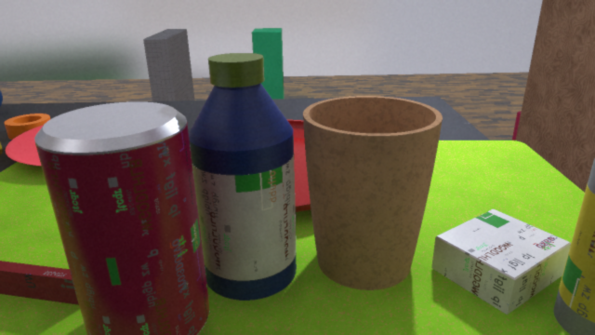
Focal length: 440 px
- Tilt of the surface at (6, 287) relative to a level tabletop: 90°
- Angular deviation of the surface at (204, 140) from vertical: 32°
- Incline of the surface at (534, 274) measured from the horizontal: 90°
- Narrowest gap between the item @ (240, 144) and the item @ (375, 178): 0.7 centimeters
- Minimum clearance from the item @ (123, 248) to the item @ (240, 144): 0.7 centimeters
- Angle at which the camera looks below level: 24°
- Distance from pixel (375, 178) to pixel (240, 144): 7.4 centimeters
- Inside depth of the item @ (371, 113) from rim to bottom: 10.1 centimeters
